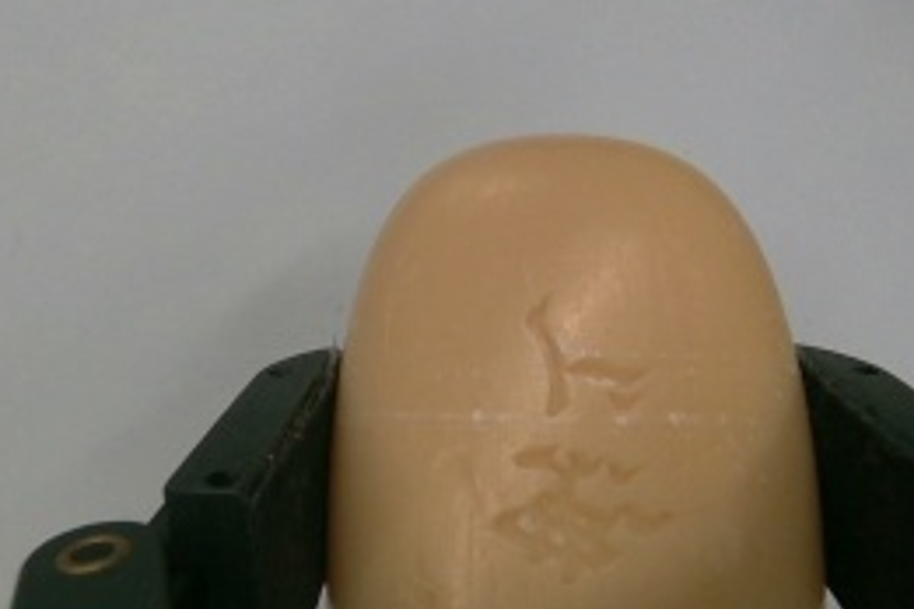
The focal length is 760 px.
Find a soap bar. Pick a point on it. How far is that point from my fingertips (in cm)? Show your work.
Where the fingertips would meet: pixel (548, 407), depth: about 11.4 cm
Soap bar: pixel (579, 565), depth: about 6.7 cm
Ahead = object depth - fingertip depth = 6.7 - 11.4 = -4.7 cm
Right of the fingertips: about -0.1 cm
Down from the fingertips: about 1.1 cm
Total distance = sqrt(ahead^2 + right^2 + down^2) = sqrt((-4.7)^2 + (-0.1)^2 + 1.1^2) = 4.8 cm
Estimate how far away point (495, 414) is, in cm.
7.2
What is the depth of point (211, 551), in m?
0.065
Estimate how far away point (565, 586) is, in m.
0.067
